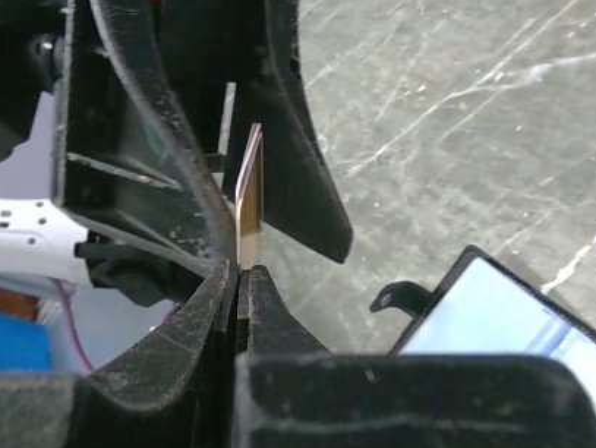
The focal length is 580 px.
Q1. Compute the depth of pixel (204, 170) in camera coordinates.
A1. 18.0 centimetres

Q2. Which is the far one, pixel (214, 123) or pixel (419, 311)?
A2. Pixel (419, 311)

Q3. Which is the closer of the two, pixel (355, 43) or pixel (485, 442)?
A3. Pixel (485, 442)

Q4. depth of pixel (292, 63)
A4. 23.6 centimetres

